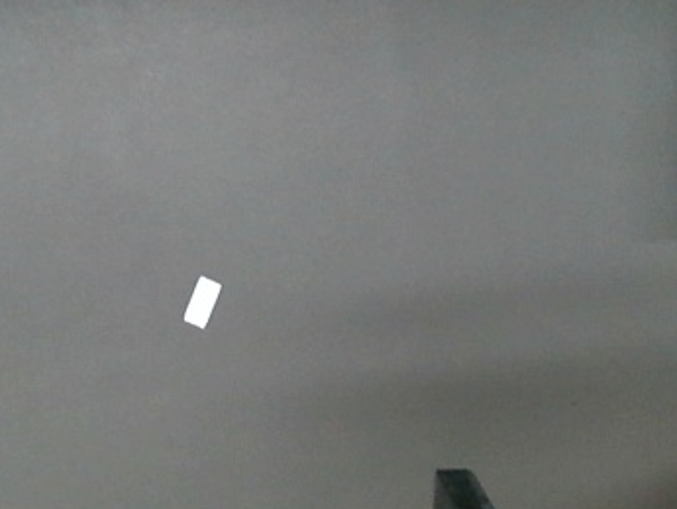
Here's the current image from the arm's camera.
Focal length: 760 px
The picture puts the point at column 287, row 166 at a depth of 560 mm.
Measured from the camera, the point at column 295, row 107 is 554 mm away.
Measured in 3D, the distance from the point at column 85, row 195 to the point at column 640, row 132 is 409 mm.
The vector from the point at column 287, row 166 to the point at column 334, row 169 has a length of 35 mm.
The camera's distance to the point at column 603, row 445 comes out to 604 mm.
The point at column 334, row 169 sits 562 mm from the camera.
